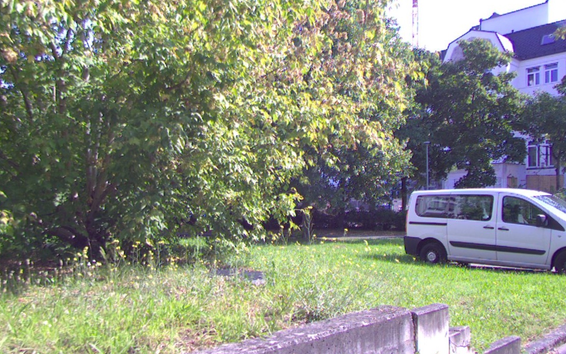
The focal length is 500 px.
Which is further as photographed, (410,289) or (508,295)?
(508,295)

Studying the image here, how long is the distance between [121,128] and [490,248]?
9904mm

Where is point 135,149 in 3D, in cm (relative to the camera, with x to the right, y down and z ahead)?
(-135, -24, 449)

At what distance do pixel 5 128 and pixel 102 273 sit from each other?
7.27 ft

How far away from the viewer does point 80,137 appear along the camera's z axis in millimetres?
5302

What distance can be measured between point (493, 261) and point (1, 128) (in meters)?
10.5

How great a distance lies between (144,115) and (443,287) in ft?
16.9

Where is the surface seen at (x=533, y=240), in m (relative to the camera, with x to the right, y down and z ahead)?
(5.25, 1.31, 11.32)

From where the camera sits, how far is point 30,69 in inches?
170

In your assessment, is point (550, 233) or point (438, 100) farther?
point (438, 100)

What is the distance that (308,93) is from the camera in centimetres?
528

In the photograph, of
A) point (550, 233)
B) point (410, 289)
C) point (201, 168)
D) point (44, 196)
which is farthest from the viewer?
point (550, 233)

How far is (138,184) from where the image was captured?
5036mm

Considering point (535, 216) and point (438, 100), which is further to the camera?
point (438, 100)

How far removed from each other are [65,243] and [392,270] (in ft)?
17.7

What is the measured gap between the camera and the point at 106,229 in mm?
28894

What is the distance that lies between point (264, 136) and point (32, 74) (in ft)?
9.06

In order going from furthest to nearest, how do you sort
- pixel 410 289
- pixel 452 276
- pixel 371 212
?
pixel 371 212
pixel 452 276
pixel 410 289

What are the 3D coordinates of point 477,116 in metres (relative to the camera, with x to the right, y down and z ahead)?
(10.53, -3.16, 29.49)

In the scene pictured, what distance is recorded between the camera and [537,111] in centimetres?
2625

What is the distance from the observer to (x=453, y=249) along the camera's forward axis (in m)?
12.6

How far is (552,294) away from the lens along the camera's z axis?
7578mm

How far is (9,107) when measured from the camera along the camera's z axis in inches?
238
